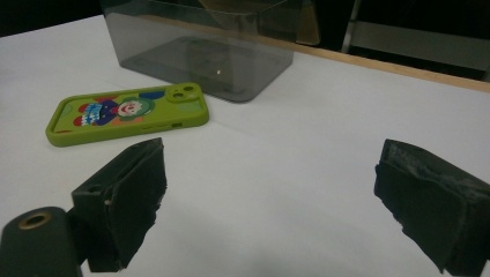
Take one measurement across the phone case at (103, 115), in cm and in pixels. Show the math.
True size: about 14.9 cm
Opposite edges: (48, 124), (203, 100)
Size in pixels = sqrt((203 - 48)^2 + (124 - 100)^2) = 157 px
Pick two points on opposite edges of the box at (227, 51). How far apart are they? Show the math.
True size: about 24.6 cm
Opposite edges: (116, 51), (291, 51)
Size in pixels = 291 - 116 = 175 px
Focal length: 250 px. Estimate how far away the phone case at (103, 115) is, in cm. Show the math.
Depth = focal length * true size / size in pixels = 250 * 14.9 / 157 = 23.7 cm
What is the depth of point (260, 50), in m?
0.28
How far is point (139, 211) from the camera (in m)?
0.07
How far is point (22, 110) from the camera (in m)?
0.28
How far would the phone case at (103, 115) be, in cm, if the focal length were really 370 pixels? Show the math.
Depth = focal length * true size / size in pixels = 370 * 14.9 / 157 = 35.1 cm
